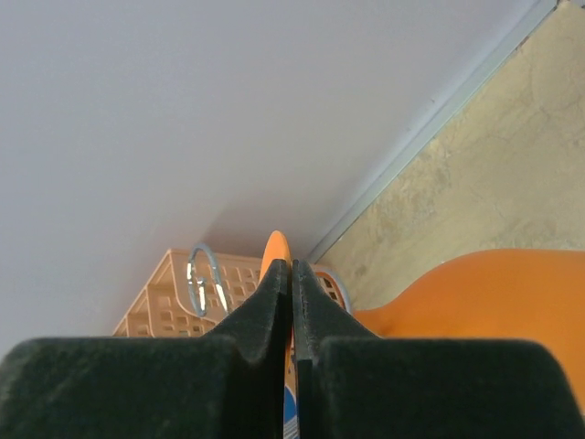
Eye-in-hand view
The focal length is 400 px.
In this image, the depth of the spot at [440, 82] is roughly 50.8 centimeters.
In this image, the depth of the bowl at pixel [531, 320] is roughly 16.5 centimeters.
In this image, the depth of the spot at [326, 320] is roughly 8.6 centimeters.
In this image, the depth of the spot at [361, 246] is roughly 60.0 centimeters.
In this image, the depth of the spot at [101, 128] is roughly 37.9 centimeters.
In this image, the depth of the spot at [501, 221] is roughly 44.4 centimeters.
